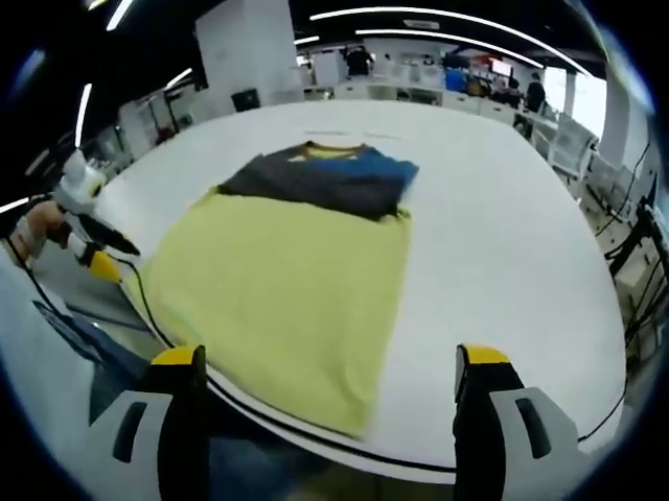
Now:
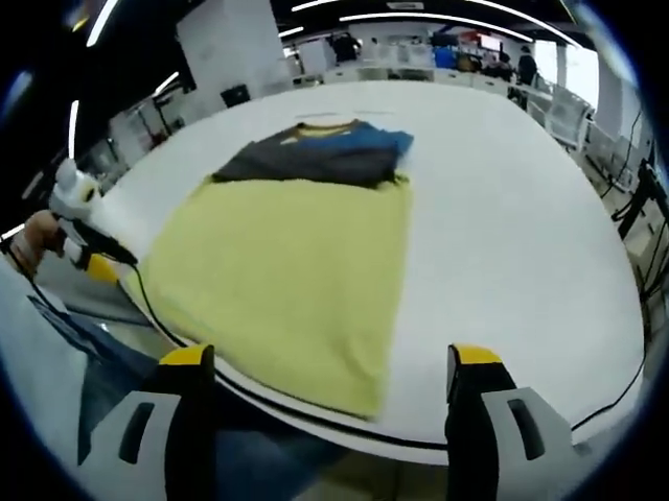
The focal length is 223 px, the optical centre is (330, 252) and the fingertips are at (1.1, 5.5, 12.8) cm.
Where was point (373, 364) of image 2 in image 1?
[364, 389]
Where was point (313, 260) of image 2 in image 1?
[313, 288]
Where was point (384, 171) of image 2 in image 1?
[387, 205]
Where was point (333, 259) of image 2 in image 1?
[333, 289]
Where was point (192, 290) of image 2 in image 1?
[194, 303]
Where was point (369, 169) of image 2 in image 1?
[373, 200]
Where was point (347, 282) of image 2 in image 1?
[344, 312]
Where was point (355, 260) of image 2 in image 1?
[354, 292]
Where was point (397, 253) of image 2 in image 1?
[393, 288]
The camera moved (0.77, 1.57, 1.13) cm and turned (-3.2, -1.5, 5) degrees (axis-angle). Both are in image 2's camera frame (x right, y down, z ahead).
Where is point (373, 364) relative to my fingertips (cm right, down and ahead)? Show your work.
In image 1: (364, 389)
Lens distortion: too large to triangulate
Depth by eye: about 12.7 cm
Right of the camera: about 2.8 cm
Down from the camera: about 7.2 cm
Offset = (right, down, depth) - fingertips = (2.8, 7.2, 12.7) - (1.1, 5.5, 12.8) = (1.7, 1.7, -0.1) cm
Would closing now pinch that exact spot? maybe
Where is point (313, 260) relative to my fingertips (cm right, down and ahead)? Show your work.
In image 1: (313, 288)
Lens distortion: small
Without the rotation = (313, 288) rotated by (3.2, 1.5, -5) degrees = (322, 276)
Shift in y = 276 - 260 = 16 px
Pixels from centre = 276 - 252 = 24 px
Depth = (focal length * move down - pixels from centre * move ahead) / shift = (223 * 1.57 - 24 * 1.13) / 16 = (350.11 - 27.12) / 16 = 322.99 / 16 = 20.2 cm
Right of the camera = (x - centre x) * depth / focal length = (313 - 330) * 20.2 / 223 = -1.5 cm
Down from the camera = (y - centre y) * depth / focal length = (260 - 252) * 20.2 / 223 = 0.7 cm
Offset = (right, down, depth) - fingertips = (-1.5, 0.7, 20.2) - (1.1, 5.5, 12.8) = (-2.6, -4.8, 7.4) cm
Would closing now pinch that exact spot? no
